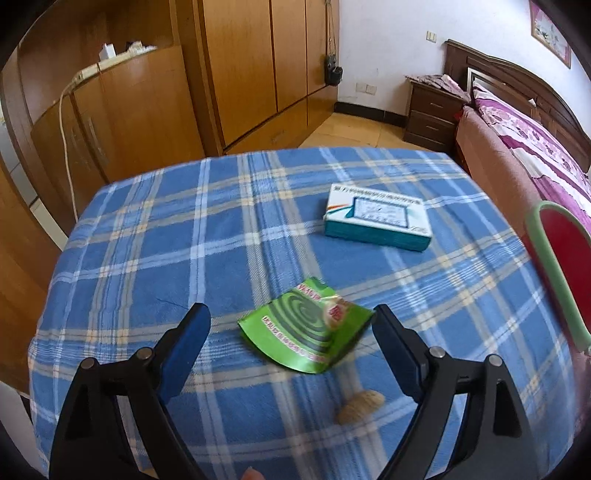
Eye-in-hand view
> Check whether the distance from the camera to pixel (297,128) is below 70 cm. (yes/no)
No
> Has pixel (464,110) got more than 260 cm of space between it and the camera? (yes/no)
No
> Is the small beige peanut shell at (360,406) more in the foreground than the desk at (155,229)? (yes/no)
Yes
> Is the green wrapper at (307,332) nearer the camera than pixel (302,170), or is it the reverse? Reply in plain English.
the green wrapper at (307,332)
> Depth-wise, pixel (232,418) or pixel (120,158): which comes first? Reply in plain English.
Pixel (232,418).
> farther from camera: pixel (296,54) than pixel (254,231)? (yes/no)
Yes
